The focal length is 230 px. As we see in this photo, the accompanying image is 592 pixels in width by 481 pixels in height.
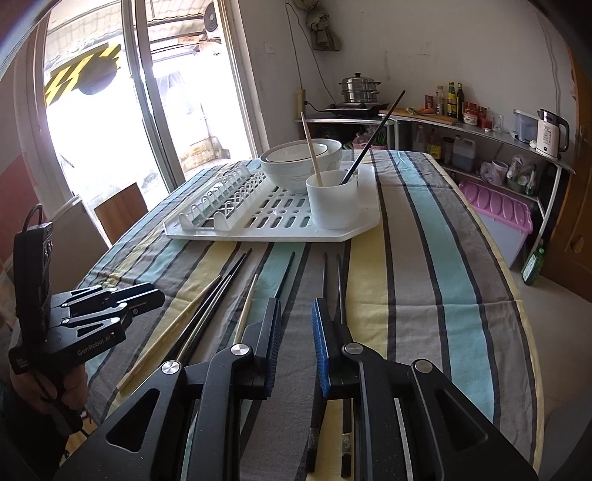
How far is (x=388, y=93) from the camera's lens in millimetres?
1294

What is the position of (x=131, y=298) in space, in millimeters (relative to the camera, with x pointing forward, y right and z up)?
(171, -152, -47)

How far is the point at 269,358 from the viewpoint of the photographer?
7.6 centimetres

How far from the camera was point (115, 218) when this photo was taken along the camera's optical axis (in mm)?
934

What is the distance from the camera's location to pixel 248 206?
402 mm

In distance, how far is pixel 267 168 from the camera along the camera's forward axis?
14.85 inches

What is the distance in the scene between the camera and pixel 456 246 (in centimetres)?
24.7

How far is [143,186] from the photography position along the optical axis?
43.16 inches

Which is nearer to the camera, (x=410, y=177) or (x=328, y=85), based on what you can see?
(x=410, y=177)

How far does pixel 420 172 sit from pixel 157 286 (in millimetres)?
551

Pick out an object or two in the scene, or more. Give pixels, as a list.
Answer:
- pink-lidded bin [498,207]

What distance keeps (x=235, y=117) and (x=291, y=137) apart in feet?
1.442

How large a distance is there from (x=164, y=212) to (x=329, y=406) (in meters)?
0.536

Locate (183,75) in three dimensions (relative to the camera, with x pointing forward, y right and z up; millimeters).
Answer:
(1773, -1240, 1942)

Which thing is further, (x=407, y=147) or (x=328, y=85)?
(x=328, y=85)

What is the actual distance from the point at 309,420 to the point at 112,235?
1.286 metres

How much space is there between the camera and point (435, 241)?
26.2 centimetres

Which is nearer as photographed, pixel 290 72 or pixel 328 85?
pixel 290 72
